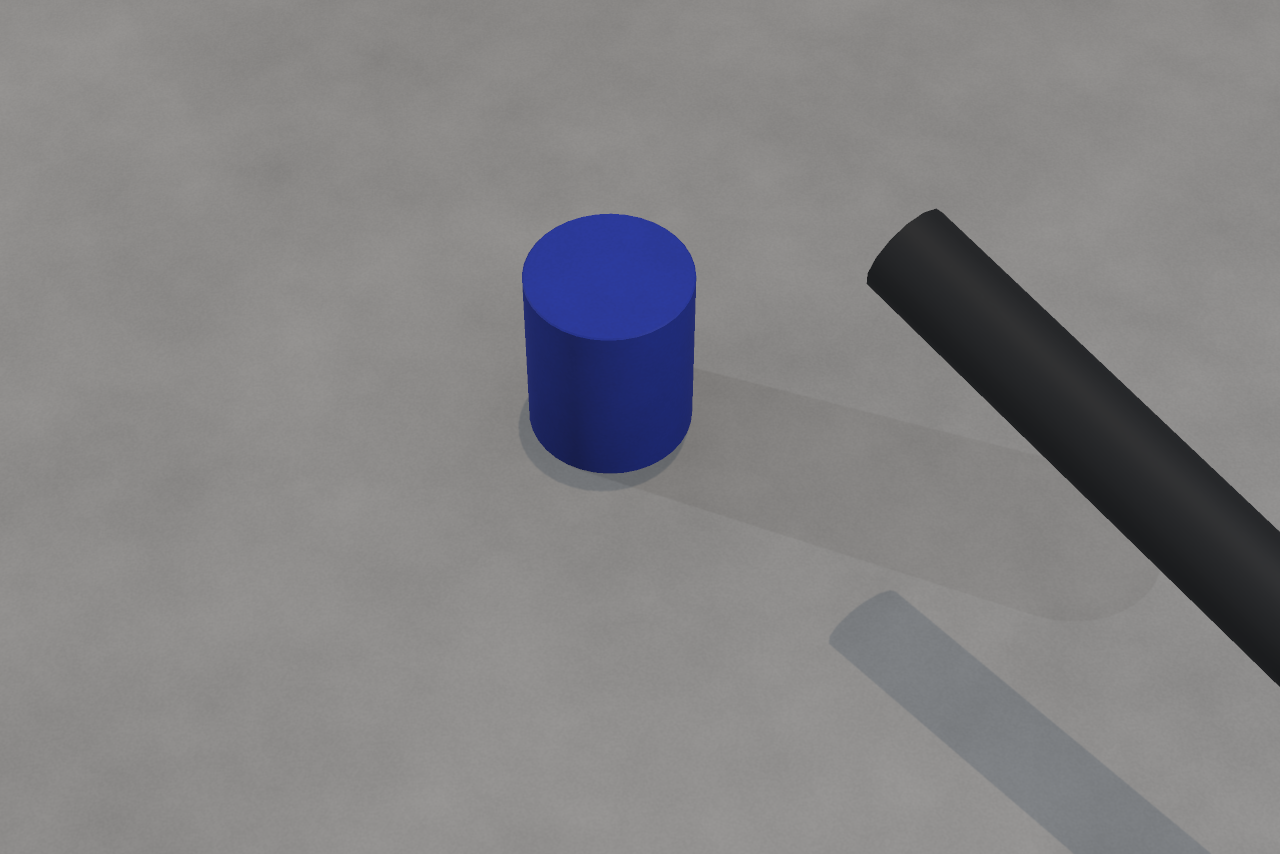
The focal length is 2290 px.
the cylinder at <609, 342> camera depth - 21.7 inches.
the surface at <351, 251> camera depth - 25.3 inches.
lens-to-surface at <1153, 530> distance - 17.7 inches.
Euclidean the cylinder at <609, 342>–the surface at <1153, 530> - 6.1 inches.
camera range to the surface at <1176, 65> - 27.3 inches.
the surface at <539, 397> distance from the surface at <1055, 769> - 6.2 inches.
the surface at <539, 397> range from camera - 22.9 inches.
